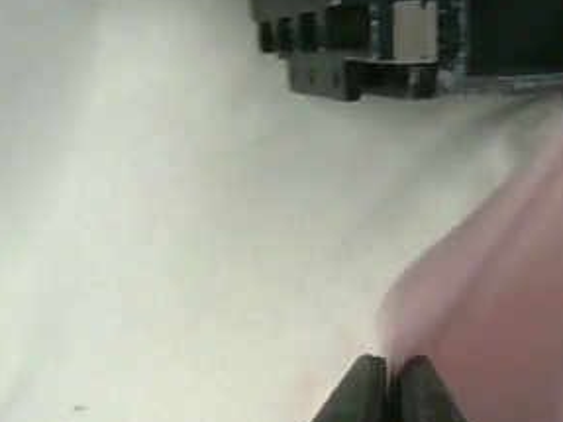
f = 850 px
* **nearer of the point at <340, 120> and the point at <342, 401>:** the point at <342, 401>
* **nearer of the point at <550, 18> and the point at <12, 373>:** the point at <550, 18>
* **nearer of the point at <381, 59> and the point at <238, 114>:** the point at <381, 59>
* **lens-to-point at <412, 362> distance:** 13 cm
